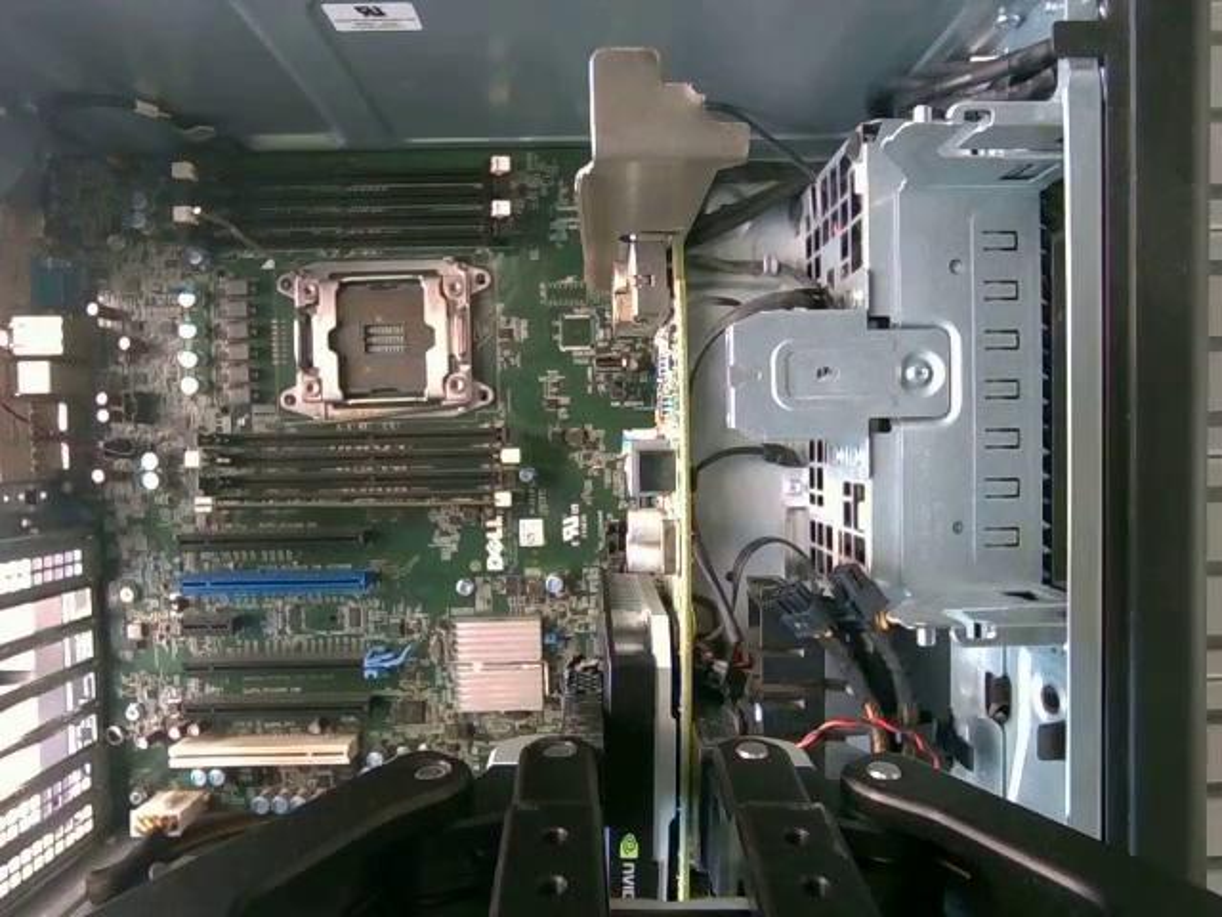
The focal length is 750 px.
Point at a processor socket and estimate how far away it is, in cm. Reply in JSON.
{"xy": [384, 325], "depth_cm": 36.0}
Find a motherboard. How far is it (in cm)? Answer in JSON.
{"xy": [367, 396], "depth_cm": 36.0}
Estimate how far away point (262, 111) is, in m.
0.325
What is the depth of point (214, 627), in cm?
36.2
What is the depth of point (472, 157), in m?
0.356
